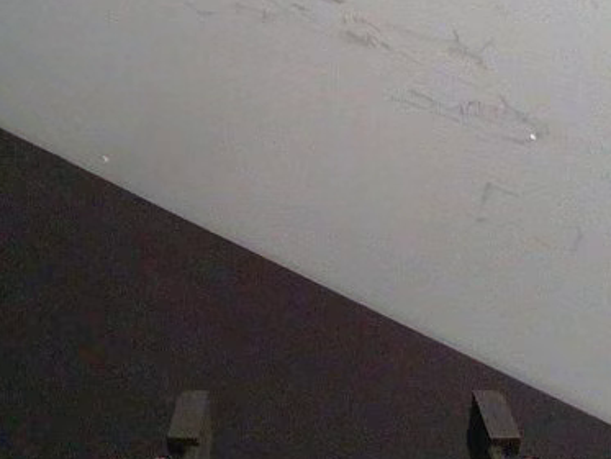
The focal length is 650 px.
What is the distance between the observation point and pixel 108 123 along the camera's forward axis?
0.46m

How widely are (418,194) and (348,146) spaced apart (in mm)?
55

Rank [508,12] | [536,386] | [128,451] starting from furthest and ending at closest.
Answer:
[536,386] > [508,12] > [128,451]

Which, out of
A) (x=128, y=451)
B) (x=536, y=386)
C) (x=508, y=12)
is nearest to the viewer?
(x=128, y=451)

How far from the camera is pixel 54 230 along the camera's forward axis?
1.294 ft

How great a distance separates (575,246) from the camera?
39.8 cm

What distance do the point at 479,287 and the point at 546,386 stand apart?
8.6 centimetres

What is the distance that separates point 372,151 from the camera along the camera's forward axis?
0.41 m

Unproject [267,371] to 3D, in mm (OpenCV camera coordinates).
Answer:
(-20, 77, 357)

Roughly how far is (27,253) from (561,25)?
0.33 meters

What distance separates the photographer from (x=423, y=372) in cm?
40.0

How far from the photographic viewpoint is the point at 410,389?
0.38 metres

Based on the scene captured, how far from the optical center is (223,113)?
1.415 feet

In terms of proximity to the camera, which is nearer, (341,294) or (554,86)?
(554,86)

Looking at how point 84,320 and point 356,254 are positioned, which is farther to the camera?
point 356,254

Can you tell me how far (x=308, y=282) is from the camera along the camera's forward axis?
443 millimetres

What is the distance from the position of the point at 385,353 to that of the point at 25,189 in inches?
10.04

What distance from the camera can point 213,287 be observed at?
0.40m

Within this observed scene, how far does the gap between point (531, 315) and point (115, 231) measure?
0.906 ft

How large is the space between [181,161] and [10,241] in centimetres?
12.9

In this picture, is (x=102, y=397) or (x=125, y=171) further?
(x=125, y=171)

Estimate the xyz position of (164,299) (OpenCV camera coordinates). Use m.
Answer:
(-0.082, 0.040, 0.377)

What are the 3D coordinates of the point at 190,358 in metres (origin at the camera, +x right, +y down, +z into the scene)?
(-0.061, 0.068, 0.345)
